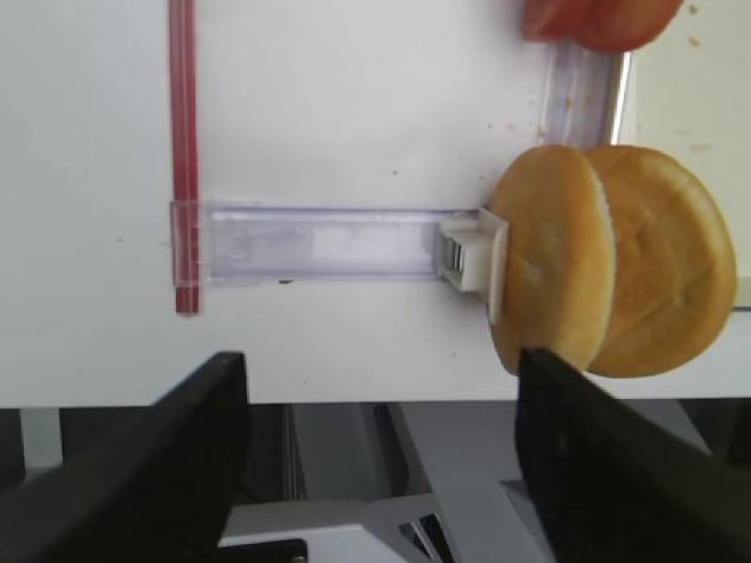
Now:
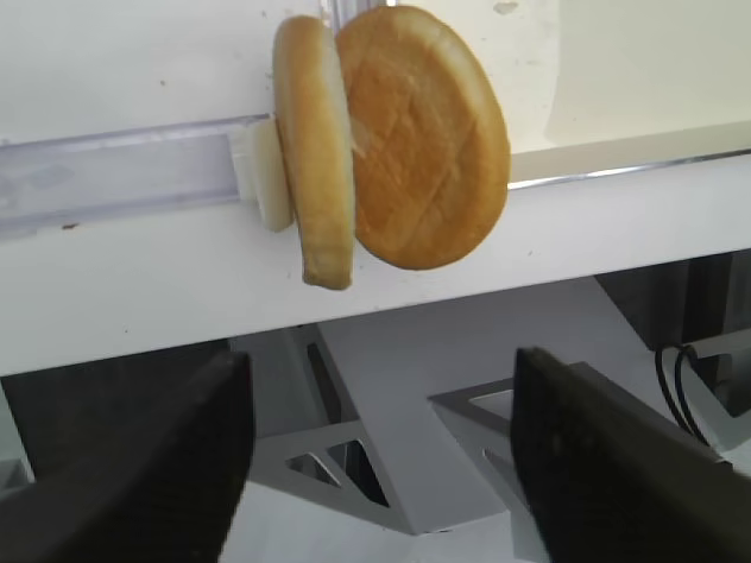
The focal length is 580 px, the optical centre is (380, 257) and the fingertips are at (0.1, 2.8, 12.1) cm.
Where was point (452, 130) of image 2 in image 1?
[683, 264]
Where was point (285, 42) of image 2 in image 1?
[547, 167]
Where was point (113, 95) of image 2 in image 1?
[352, 177]
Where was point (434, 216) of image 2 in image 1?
[641, 334]
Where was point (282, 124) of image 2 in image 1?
[527, 233]
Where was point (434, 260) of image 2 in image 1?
[630, 371]
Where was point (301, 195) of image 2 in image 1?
[565, 305]
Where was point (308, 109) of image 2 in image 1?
[587, 236]
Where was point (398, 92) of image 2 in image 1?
[629, 219]
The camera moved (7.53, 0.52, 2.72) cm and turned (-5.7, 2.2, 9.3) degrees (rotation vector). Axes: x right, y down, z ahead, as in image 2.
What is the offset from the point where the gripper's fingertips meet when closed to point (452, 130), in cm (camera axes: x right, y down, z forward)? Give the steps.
Same point in image 1: (683, 264)
Lens distortion: small
Corrected for the turn = (683, 264) rotated by (5.7, -2.2, -9.3) degrees = (650, 160)
Disparity in x = 650 - 452 = 198 px
Pixels from centre = 650 - 380 = 270 px
Depth = (focal length · move right - pixels from centre · move ahead) / disparity = (580 · 7.53 - 270 · 2.72) / 198 = (4367.4 - 734.4) / 198 = 3633 / 198 = 18.3 cm
Right of the camera = (x - centre x) · depth / focal length = (452 - 380) · 18.3 / 580 = 2.3 cm
Down from the camera = (y - centre y) · depth / focal length = (130 - 257) · 18.3 / 580 = -4.0 cm
Offset = (right, down, depth) - fingertips = (2.3, -4.0, 18.3) - (0.1, 2.8, 12.1) = (2.2, -6.8, 6.2) cm
Between the fingers? no
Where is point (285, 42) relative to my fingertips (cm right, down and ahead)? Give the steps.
Same point in image 1: (547, 167)
Lens distortion: small
Corrected for the turn = (547, 167) rotated by (5.7, -2.2, -9.3) degrees = (505, 84)
Disparity in x = 505 - 285 = 220 px
Pixels from centre = 505 - 380 = 125 px
Depth = (focal length · move right - pixels from centre · move ahead) / disparity = (580 · 7.53 - 125 · 2.72) / 220 = (4367.4 - 340) / 220 = 4027.4 / 220 = 18.3 cm
Right of the camera = (x - centre x) · depth / focal length = (285 - 380) · 18.3 / 580 = -3.0 cm
Down from the camera = (y - centre y) · depth / focal length = (42 - 257) · 18.3 / 580 = -6.8 cm
Offset = (right, down, depth) - fingertips = (-3.0, -6.8, 18.3) - (0.1, 2.8, 12.1) = (-3.1, -9.6, 6.2) cm
Between the fingers? no
